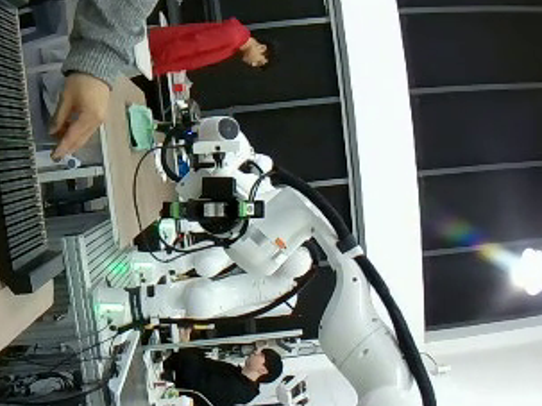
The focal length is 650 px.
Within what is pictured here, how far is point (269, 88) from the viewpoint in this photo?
5348 millimetres

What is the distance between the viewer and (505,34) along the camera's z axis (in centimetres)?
528.7

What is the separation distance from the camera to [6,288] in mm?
863

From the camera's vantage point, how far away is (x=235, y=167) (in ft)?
3.432

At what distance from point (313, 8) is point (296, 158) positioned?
1.276 m

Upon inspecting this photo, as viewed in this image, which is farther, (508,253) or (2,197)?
(508,253)

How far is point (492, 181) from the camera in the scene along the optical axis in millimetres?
5466

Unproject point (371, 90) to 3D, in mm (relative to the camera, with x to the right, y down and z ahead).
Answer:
(830, -918, 5191)

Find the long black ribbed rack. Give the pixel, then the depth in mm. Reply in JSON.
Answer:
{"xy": [8, 129], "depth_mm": 895}

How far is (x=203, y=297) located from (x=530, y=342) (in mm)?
4319

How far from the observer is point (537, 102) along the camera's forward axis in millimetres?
5382

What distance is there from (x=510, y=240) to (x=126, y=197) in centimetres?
438.8

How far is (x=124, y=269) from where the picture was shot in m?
2.167

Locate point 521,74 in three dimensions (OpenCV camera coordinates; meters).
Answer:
(2.222, -1.148, 5.342)

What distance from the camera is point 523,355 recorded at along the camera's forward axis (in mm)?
5201

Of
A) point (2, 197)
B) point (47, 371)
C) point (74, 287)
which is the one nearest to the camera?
point (2, 197)

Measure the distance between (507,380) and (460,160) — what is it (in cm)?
186.0

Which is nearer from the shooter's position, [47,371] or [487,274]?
[47,371]
